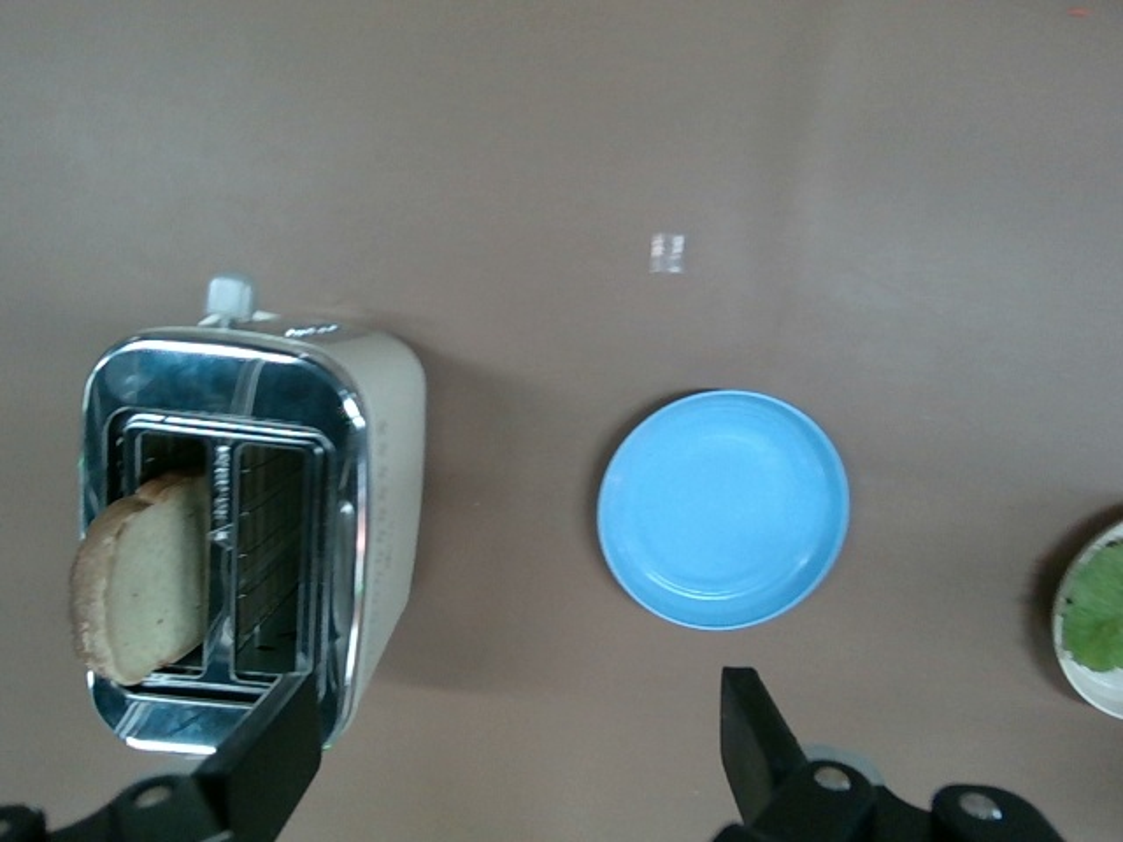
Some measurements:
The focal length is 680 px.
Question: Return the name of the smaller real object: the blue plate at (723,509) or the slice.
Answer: The slice

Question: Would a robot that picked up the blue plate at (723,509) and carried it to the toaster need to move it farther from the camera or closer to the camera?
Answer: Closer

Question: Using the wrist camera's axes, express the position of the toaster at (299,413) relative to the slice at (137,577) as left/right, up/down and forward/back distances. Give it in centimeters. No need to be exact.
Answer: 8 centimeters to the right, then 8 centimeters up, then 1 centimeter forward

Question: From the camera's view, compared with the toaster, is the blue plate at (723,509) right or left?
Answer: Right

